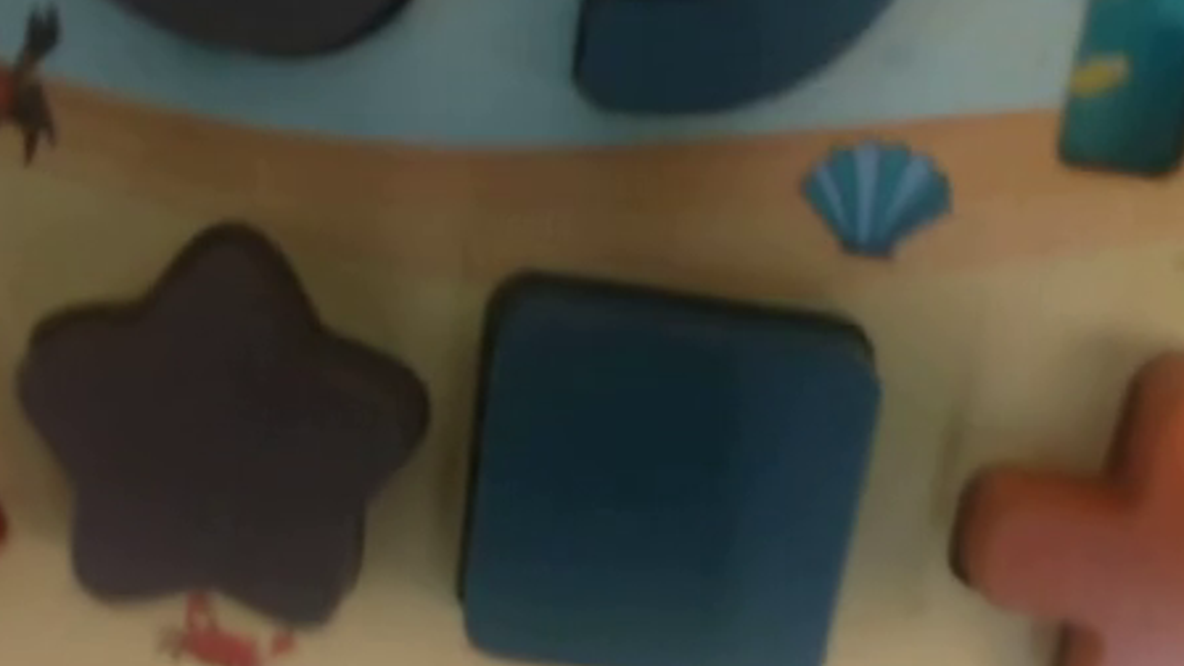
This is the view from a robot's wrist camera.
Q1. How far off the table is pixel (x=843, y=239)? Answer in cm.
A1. 0.0 centimeters.

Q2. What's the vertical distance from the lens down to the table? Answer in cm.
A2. 13.6 centimeters.

